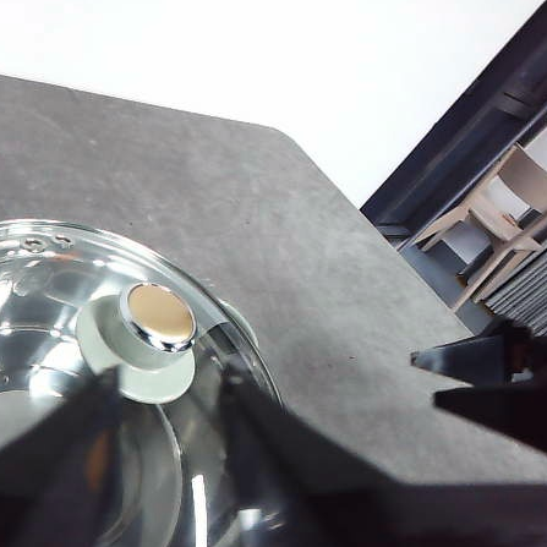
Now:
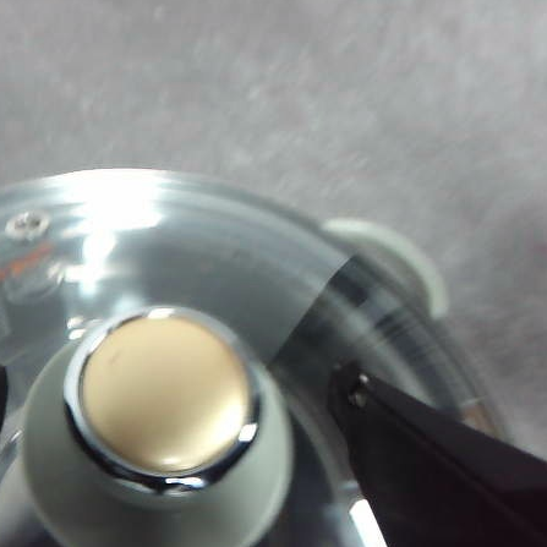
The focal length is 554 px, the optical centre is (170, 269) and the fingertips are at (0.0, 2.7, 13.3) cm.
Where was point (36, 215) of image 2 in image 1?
[67, 236]
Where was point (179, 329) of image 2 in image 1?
[168, 296]
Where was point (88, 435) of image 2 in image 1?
[132, 319]
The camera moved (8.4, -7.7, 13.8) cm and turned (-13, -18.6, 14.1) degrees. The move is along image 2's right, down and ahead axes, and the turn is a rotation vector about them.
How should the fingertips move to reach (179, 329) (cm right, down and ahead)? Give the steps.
Same point in image 1: (168, 296)
Lens distortion: small
Corrected for the turn = (168, 296) rotated by (13, 18.6, -14.1) degrees = (346, 144)
Parallax in y = 144 - 329 = -185 px
Pixels from centre = 144 - 269 = -125 px
Depth = (focal length · move down - pixels from centre · move ahead) / parallax = (554 · (-7.7) - (-125) · 13.8) / (-185) = (-4265.8 - (-1725)) / (-185) = -2540.8 / (-185) = 13.7 cm
Right of the camera = (x - centre x) · depth / focal length = (179 - 170) · 13.7 / 554 = 0.2 cm
Down from the camera = (y - centre y) · depth / focal length = (329 - 269) · 13.7 / 554 = 1.5 cm
From the fingertips = (right, down, depth) - fingertips = (0.2, 1.5, 13.7) - (0.0, 2.7, 13.3) = (0.2, -1.2, 0.4) cm
Is that point where the fingertips would close? maybe
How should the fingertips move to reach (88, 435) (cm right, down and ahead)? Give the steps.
Same point in image 1: (132, 319)
Lens distortion: small
Corrected for the turn = (132, 319) rotated by (13, 18.6, -14.1) degrees = (312, 178)
Parallax in y = 178 - 435 = -257 px
Pixels from centre = 178 - 269 = -91 px
Depth = (focal length · move down - pixels from centre · move ahead) / parallax = (554 · (-7.7) - (-91) · 13.8) / (-257) = (-4265.8 - (-1255.8)) / (-257) = -3010 / (-257) = 11.7 cm
Right of the camera = (x - centre x) · depth / focal length = (88 - 170) · 11.7 / 554 = -1.7 cm
Down from the camera = (y - centre y) · depth / focal length = (435 - 269) · 11.7 / 554 = 3.5 cm
From the fingertips = (right, down, depth) - fingertips = (-1.7, 3.5, 11.7) - (0.0, 2.7, 13.3) = (-1.7, 0.8, -1.6) cm
Is that point where the fingertips would close? yes
